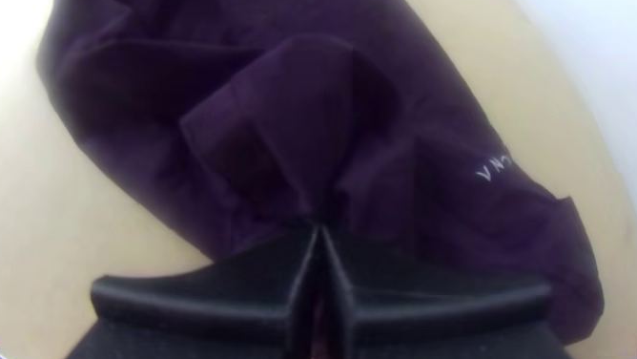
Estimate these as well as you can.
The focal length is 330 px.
**Distance, pixel (158, 129) to pixel (449, 120) in cm? Tell me briefly.**
approx 18.2 centimetres

**Where along the depth axis is pixel (520, 134), counting from the camera in cm? Answer in a sentence.**
It's 24.9 centimetres away.

**How far away from the viewer does pixel (485, 117) sit in cm? Answer in a sentence.**
It's 22.1 centimetres away.

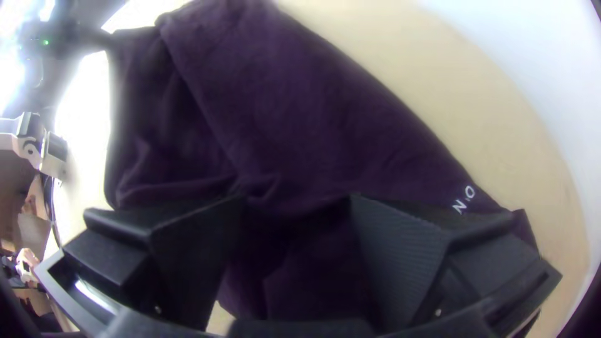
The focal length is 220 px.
**Distance, pixel (442, 183) to pixel (460, 184) in cm? Tell me briefly.**
approx 1.9 centimetres

**Where along the depth axis is pixel (216, 317), counting from the camera in cm? Answer in a sentence.**
It's 13.1 centimetres away.

**How far away from the viewer does pixel (464, 169) sit in cm? Answer in a sentence.**
It's 15.3 centimetres away.

